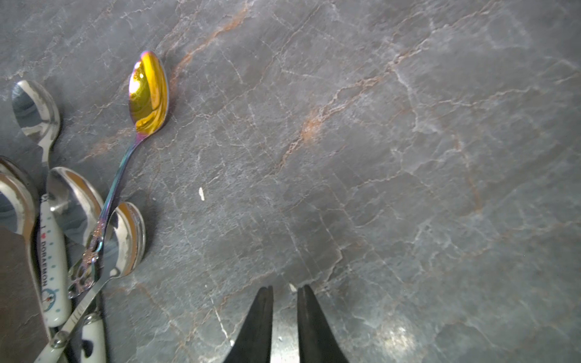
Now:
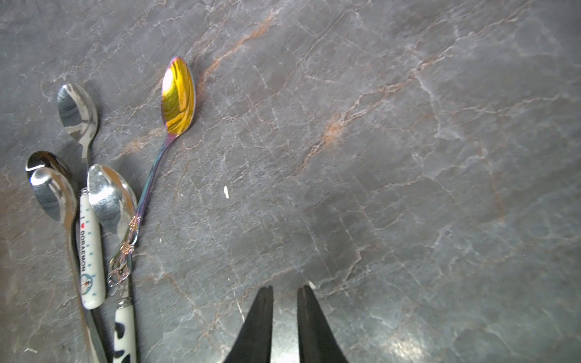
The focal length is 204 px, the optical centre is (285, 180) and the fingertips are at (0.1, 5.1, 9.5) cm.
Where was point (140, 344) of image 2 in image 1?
[111, 361]
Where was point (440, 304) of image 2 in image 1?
[421, 300]
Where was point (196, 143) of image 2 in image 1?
[169, 142]
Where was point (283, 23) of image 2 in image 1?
[258, 15]
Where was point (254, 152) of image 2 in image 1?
[231, 150]
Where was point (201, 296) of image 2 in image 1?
[177, 305]
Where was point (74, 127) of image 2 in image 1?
[33, 128]
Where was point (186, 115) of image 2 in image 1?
[159, 113]
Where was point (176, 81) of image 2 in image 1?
[147, 77]
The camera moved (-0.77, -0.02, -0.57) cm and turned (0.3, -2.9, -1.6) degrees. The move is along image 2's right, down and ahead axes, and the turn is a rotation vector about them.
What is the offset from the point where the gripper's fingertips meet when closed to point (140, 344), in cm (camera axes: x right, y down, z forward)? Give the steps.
Match in image 1: (111, 361)
Lens distortion: small
Corrected for the turn = (111, 361) rotated by (-0.3, 2.9, 1.6) degrees = (123, 351)
Disparity in x = 123 − 140 = -17 px
Pixels from centre = 123 − 285 = -162 px
Depth = (focal length × move right − pixels from centre × move ahead) / disparity = (204 × (-0.77) − (-162) × (-0.57)) / (-17) = (-157.08 − 92.34) / (-17) = -249.42 / (-17) = 14.7 cm
Right of the camera ≈ -10.5 cm
Down from the camera ≈ 11.1 cm
Offset = (right, down, depth) − fingertips = (-10.5, 11.1, 14.7) − (0.1, 5.1, 9.5) = (-10.6, 6.0, 5.2) cm
Would closing now pinch that exact spot? no
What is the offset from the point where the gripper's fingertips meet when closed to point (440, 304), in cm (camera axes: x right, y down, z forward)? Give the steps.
Match in image 1: (421, 300)
Lens distortion: small
Corrected for the turn = (421, 300) rotated by (-0.3, 2.9, 1.6) degrees = (433, 310)
Disparity in x = 433 − 440 = -7 px, too small to triangulate
Depth ≈ 11.2 cm
Right of the camera ≈ 8.6 cm
Down from the camera ≈ 6.3 cm
Offset = (right, down, depth) − fingertips = (8.6, 6.3, 11.2) − (0.1, 5.1, 9.5) = (8.5, 1.2, 1.7) cm
Would closing now pinch that exact spot? no
